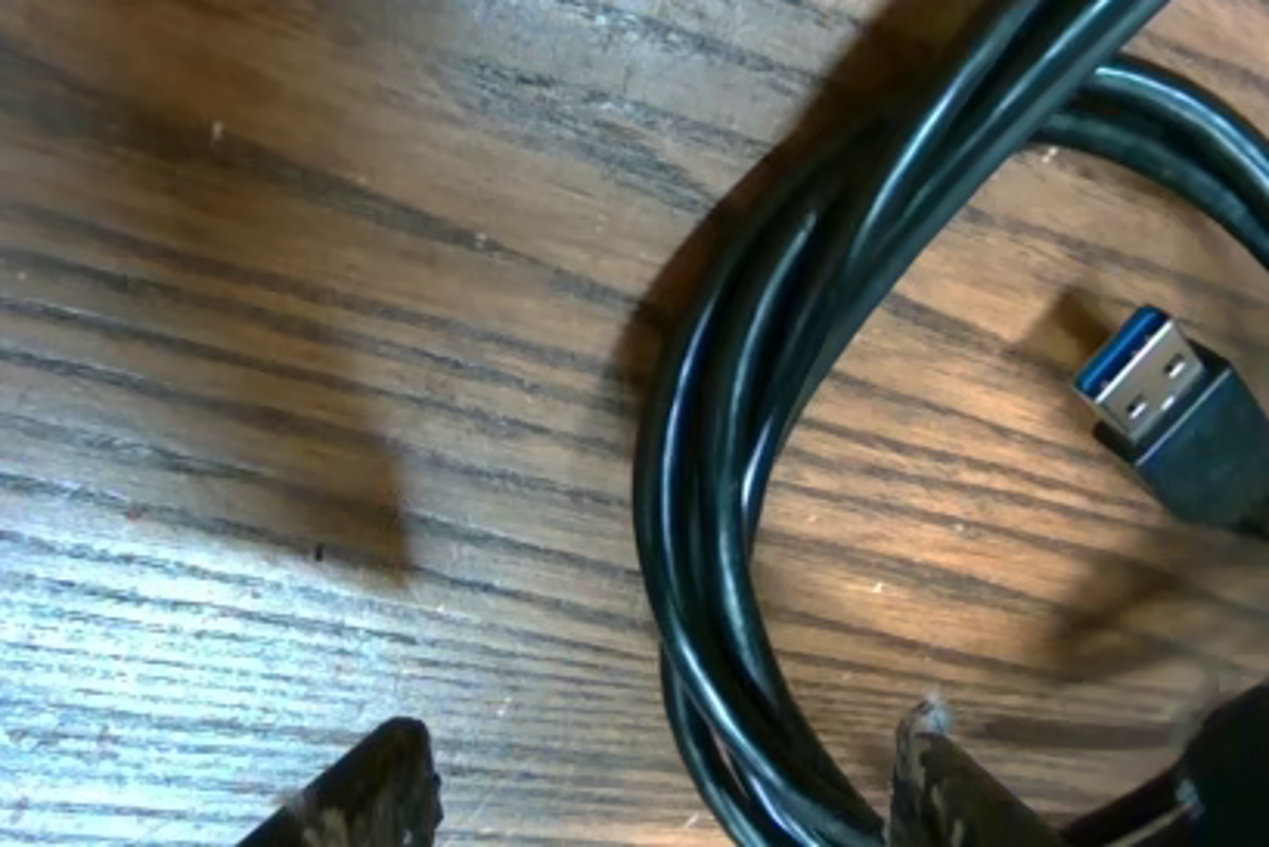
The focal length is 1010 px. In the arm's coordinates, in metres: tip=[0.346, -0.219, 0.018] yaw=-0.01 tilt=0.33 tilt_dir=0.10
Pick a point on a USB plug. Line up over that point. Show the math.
USB plug: at (1186, 429)
Where the gripper would land: (596, 620)
Gap right in the image ~ 0.067 m
Gap up in the image ~ 0.022 m
Image right, in the arm's axes = (cos(yaw), sin(yaw)) = (cos(-0.01), sin(-0.01)) = (1.000, -0.010)
Image up, in the arm's axes = (-sin(yaw), cos(yaw)) = (0.010, 1.000)
Move = gap right * image right + gap up * image up = 0.067 * (1.000, -0.010) + 0.022 * (0.010, 1.000) = (0.067, 0.021) m
Goal = tip + move = (0.346, -0.219) + (0.067, 0.021) = (0.413, -0.198) m
Distance to move = sqrt(0.067**2 + 0.021**2) = 0.070 m
Lined up to begin with (within 0.02 m)? 0.070 >= 0.02, so no
